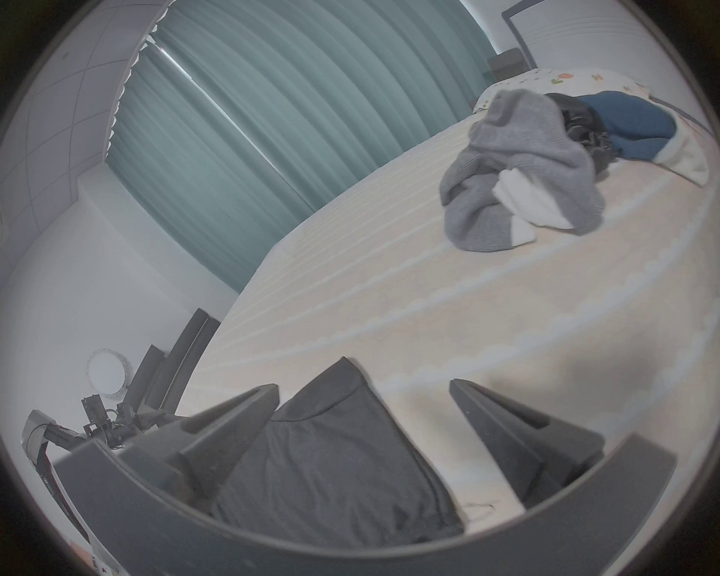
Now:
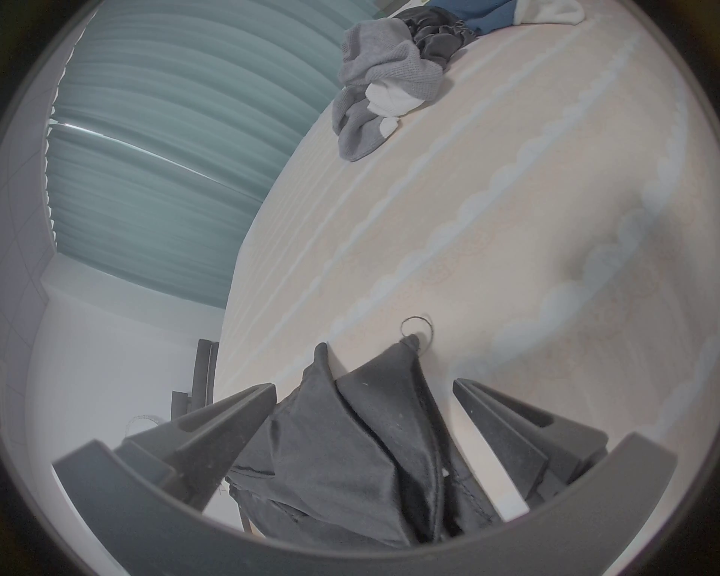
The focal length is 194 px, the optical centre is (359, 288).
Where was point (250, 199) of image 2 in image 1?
[304, 204]
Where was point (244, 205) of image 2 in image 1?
[295, 207]
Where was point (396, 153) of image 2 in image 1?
[527, 280]
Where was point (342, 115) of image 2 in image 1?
[457, 182]
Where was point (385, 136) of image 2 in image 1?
[514, 244]
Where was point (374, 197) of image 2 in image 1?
[490, 330]
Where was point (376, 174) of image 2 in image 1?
[496, 294]
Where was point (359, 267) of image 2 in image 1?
[447, 419]
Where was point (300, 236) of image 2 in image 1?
[361, 301]
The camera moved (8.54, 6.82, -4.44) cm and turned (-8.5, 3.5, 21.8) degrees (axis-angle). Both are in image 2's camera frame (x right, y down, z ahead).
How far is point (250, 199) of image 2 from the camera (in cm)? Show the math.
Same point in image 1: (304, 204)
Lens distortion: too large to triangulate
Depth ~ 132.6 cm
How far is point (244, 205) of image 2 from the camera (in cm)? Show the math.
Same point in image 1: (295, 207)
Lens distortion: too large to triangulate
Depth ~ 135.0 cm
